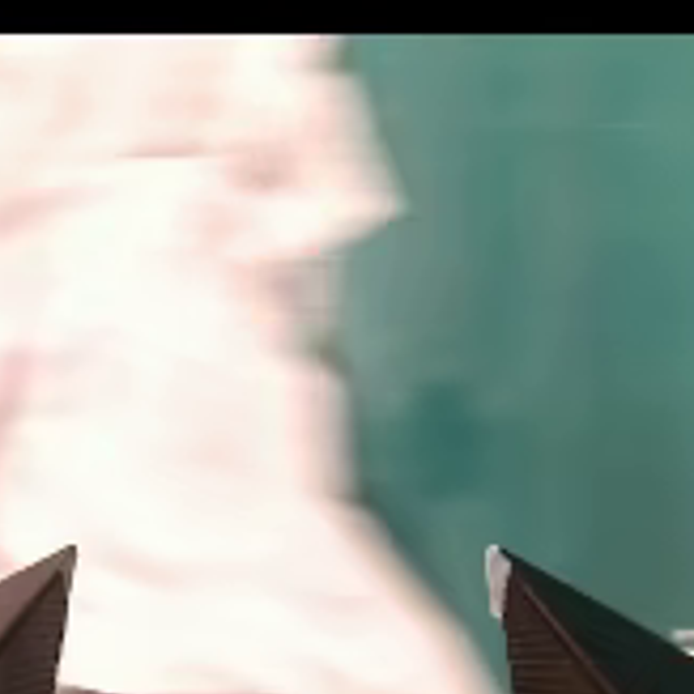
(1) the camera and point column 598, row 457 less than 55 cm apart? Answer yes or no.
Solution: yes
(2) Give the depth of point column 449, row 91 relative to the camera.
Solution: 29.6 cm
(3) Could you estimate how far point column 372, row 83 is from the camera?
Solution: 29.7 cm
